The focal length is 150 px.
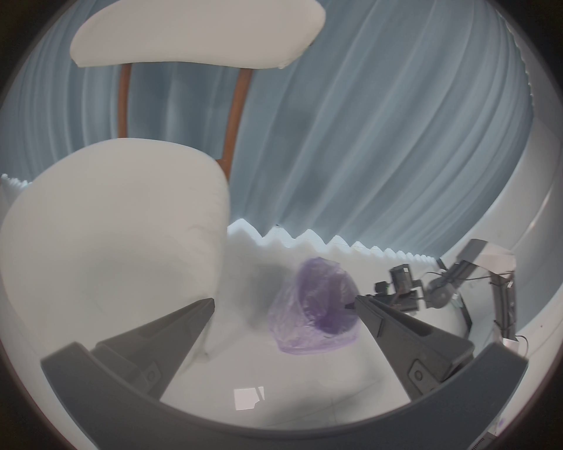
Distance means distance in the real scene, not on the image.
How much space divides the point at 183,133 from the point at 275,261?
608mm

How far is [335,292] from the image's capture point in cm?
44.5

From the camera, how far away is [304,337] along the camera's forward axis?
0.299 metres

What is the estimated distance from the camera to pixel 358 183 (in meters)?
0.619

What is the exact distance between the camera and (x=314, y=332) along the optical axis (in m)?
0.305

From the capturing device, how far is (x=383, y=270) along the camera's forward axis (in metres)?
0.934

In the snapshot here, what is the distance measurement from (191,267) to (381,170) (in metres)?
0.698

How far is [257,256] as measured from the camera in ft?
2.195

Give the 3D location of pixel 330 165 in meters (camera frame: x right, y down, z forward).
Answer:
(0.181, -0.218, 0.519)

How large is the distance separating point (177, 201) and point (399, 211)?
40.29 inches

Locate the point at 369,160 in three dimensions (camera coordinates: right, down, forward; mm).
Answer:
(367, -273, 553)

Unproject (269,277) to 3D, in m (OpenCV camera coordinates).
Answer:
(-0.047, 0.216, 0.622)

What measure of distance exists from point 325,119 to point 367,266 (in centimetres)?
88.3

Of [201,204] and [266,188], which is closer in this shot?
[201,204]

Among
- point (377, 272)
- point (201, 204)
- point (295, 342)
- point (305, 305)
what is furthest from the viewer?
point (377, 272)

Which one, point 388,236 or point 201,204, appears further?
point 388,236

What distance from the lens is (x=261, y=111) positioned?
14.87 inches

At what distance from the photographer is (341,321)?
346 mm

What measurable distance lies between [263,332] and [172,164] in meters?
0.540

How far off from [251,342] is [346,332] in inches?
11.94

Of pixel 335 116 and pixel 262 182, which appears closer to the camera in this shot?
pixel 335 116

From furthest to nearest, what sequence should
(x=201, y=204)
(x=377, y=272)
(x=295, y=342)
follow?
1. (x=377, y=272)
2. (x=295, y=342)
3. (x=201, y=204)

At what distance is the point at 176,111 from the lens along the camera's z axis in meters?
0.297
